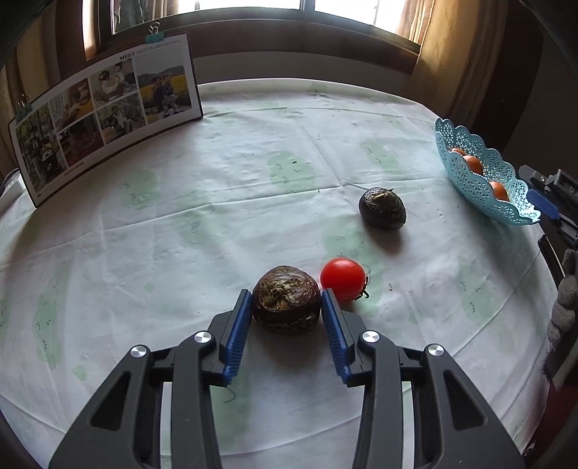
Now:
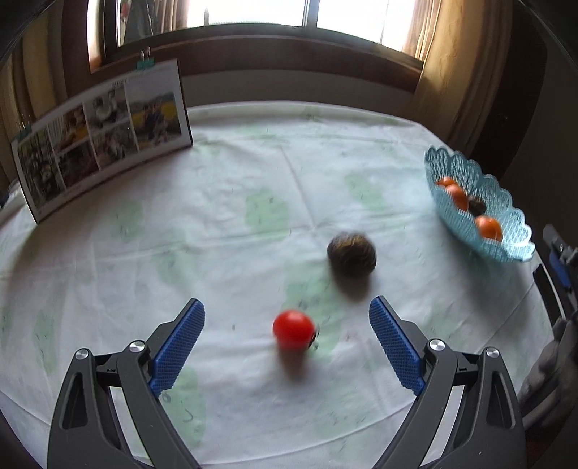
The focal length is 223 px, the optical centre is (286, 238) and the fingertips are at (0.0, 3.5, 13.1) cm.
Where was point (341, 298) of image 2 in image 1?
[378, 251]
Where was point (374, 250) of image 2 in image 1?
[403, 205]
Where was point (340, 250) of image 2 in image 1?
[373, 202]
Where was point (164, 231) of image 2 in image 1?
[184, 195]
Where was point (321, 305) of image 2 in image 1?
[361, 258]
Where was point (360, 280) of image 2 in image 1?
[393, 234]
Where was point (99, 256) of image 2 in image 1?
[108, 226]
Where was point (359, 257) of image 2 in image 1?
[391, 209]
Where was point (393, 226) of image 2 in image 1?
[413, 188]
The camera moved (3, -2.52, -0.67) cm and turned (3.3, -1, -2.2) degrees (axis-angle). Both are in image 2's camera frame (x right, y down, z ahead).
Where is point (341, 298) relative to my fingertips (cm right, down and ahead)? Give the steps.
Same point in image 1: (378, 251)
Lens distortion: too large to triangulate
Depth ≈ 16.5 cm
Right of the camera ≈ 4.3 cm
Down from the camera ≈ 4.7 cm
Offset = (right, down, depth) − fingertips = (4.3, 4.7, 16.5) − (0.0, 3.5, 13.1) = (4.3, 1.2, 3.4) cm
Is that point where the fingertips would close? no
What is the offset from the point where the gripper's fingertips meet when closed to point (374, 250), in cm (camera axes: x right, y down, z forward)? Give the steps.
Same point in image 1: (403, 205)
Lens distortion: too large to triangulate
Depth ≈ 17.6 cm
Right of the camera ≈ 7.3 cm
Down from the camera ≈ 1.0 cm
Offset = (right, down, depth) − fingertips = (7.3, 1.0, 17.6) − (0.0, 3.5, 13.1) = (7.3, -2.5, 4.5) cm
Is that point where the fingertips would close? no
